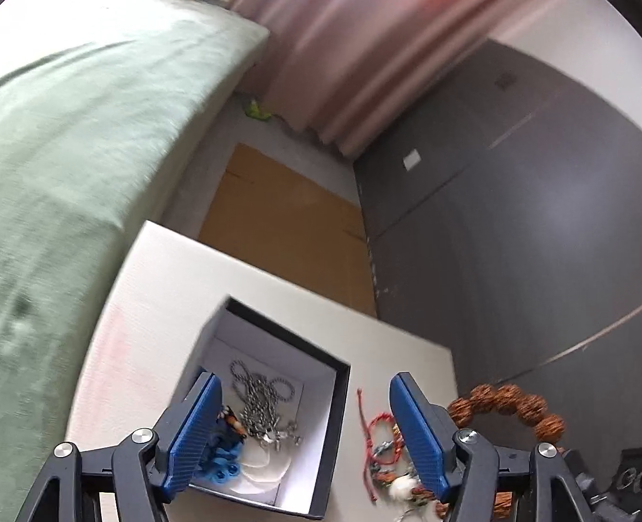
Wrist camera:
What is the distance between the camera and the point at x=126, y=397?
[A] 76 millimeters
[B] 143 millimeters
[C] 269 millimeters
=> B
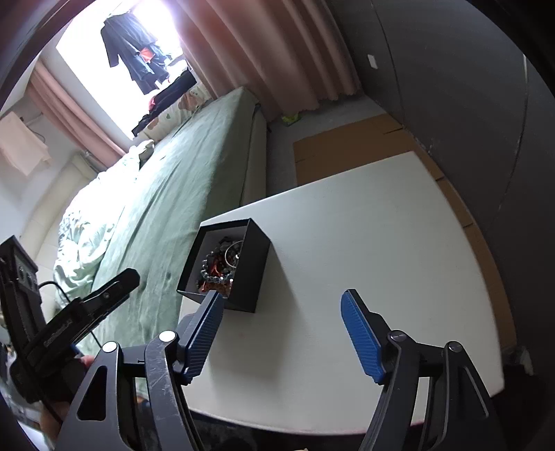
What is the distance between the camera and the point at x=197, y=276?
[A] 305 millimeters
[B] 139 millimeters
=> A
